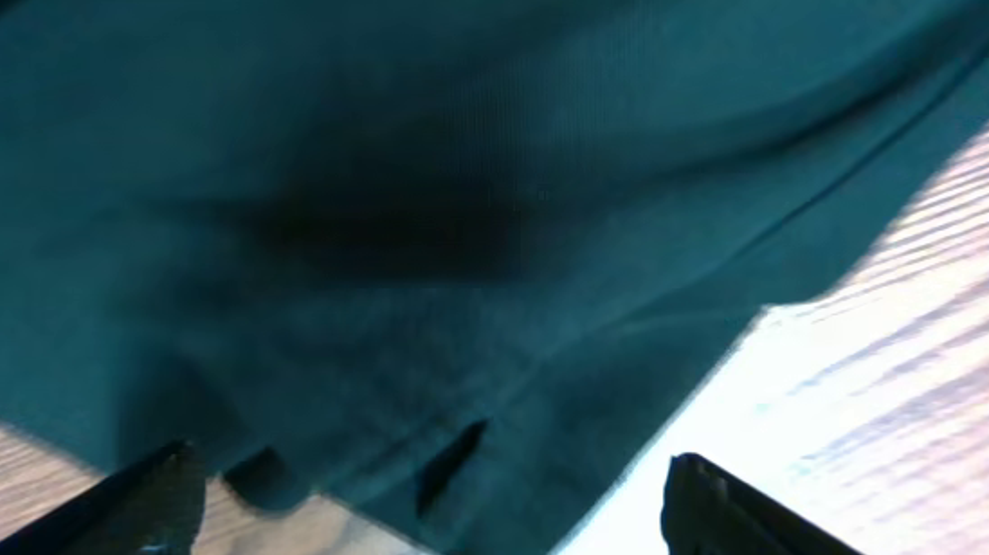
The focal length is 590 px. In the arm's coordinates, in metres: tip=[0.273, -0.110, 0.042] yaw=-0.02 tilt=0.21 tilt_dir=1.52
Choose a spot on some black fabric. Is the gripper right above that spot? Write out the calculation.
Black fabric: pixel (325, 204)
Where the gripper would land: (432, 364)
Offset right in the picture ≈ -0.025 m
Offset up in the picture ≈ 0.037 m
Picture right, in the arm's axes = (cos(yaw), sin(yaw)) = (cos(-0.02), sin(-0.02)) = (1.000, -0.020)
Picture up, in the arm's axes = (-sin(yaw), cos(yaw)) = (0.020, 1.000)
Move = offset right · picture right + offset up · picture up = -0.025 · (1.000, -0.020) + 0.037 · (0.020, 1.000) = (-0.024, 0.037) m
Goal = tip + move = (0.273, -0.110) + (-0.024, 0.037) = (0.249, -0.073) m
Distance to move = √((-0.024)² + 0.037²) = 0.044 m
Lined up (within 0.02 m)? 0.044 ≥ 0.02, so no
